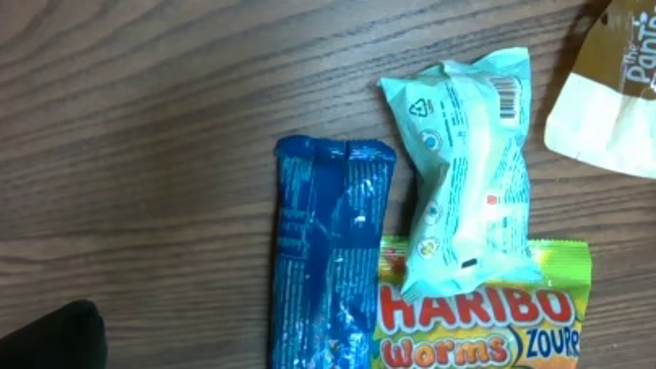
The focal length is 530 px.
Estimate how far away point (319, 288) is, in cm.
26.6
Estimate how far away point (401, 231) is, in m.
0.30
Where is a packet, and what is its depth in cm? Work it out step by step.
Location: (460, 104)
Opposite edges: (453, 62), (478, 285)
Apparent size = √((478 - 453)² + (285 - 62)²) = 224 px
Real size ≈ 12.0 cm
Depth = focal length · real size / apparent size = 530 · 12.0 / 224 = 28.4 cm
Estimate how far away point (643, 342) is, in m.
0.33
